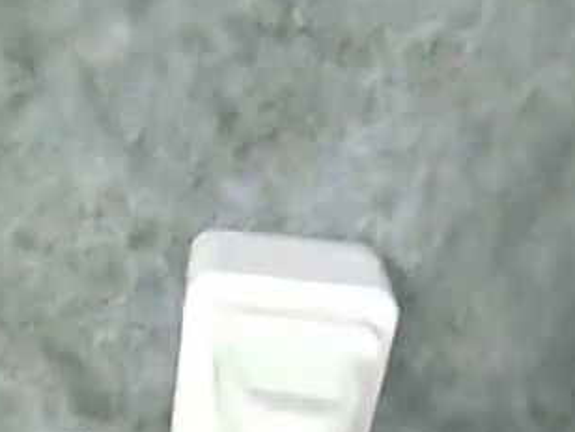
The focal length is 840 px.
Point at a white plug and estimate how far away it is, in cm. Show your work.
Pixel: (288, 316)
Edge pixels: (174, 401), (370, 425)
Size in pixels = sqrt((370 - 174)^2 + (425 - 401)^2) = 197 px
Actual size ≈ 2.9 cm
Depth = focal length * actual size / size in pixels = 840 * 2.9 / 197 = 12.4 cm
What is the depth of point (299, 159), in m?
0.127
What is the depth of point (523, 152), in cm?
12.4
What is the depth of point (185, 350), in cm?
12.1
